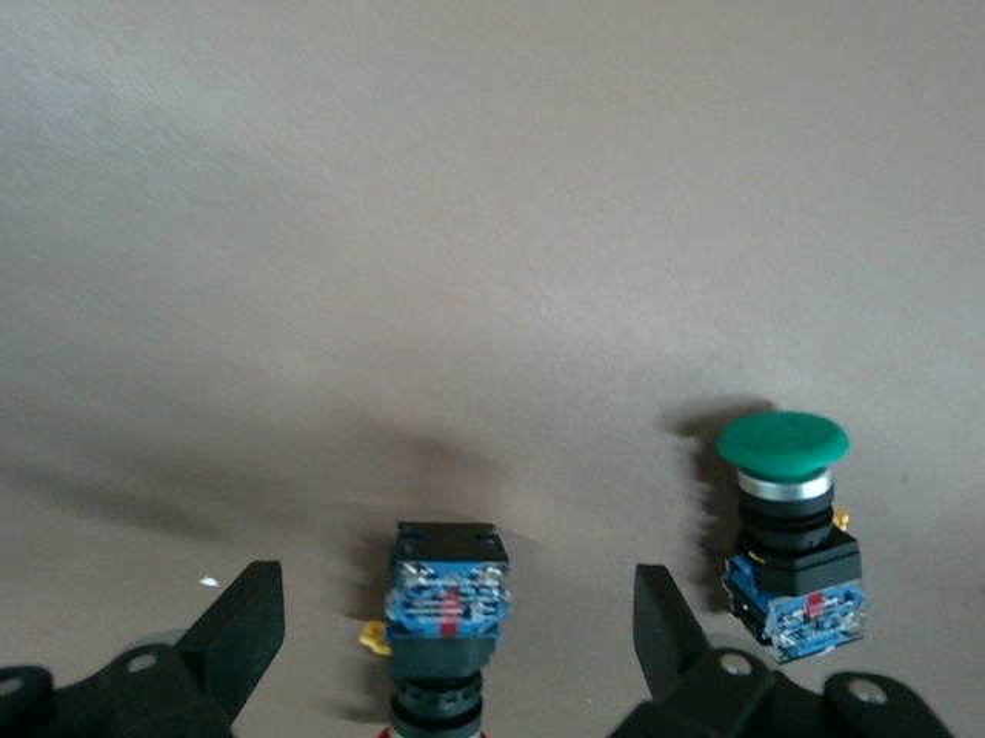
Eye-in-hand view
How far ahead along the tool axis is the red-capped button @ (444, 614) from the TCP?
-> 0.9 cm
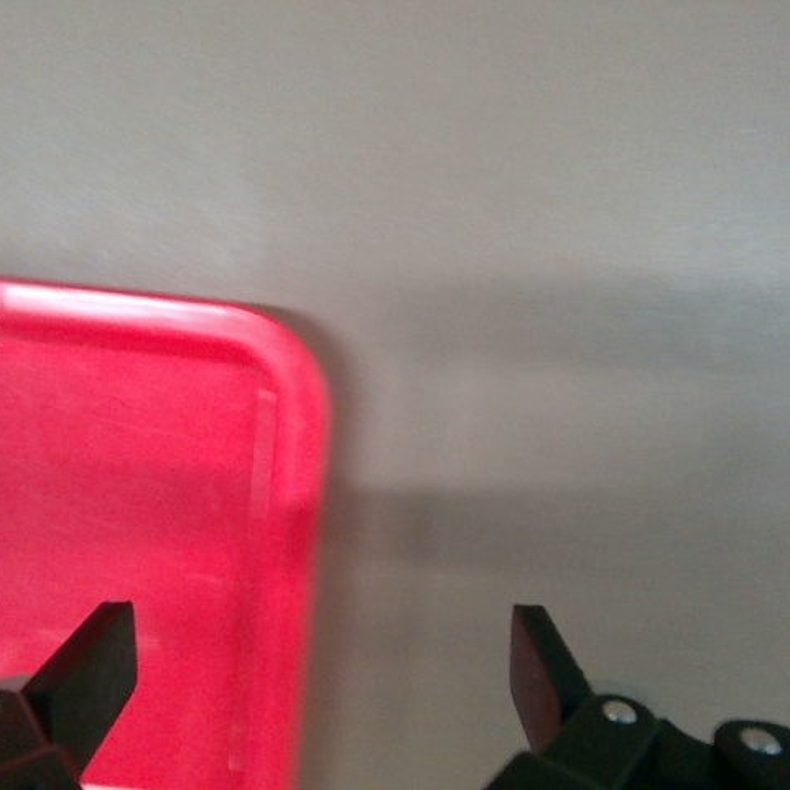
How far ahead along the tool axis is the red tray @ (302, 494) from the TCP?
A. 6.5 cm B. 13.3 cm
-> A
